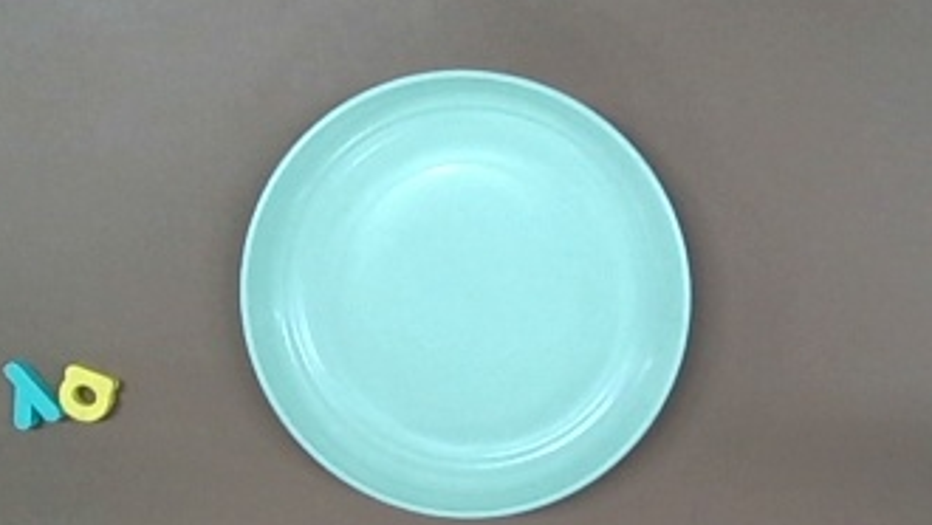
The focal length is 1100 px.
* **depth reading for the blue plate:** 50.0 centimetres
* **breadth of the blue plate:** 19.7 centimetres
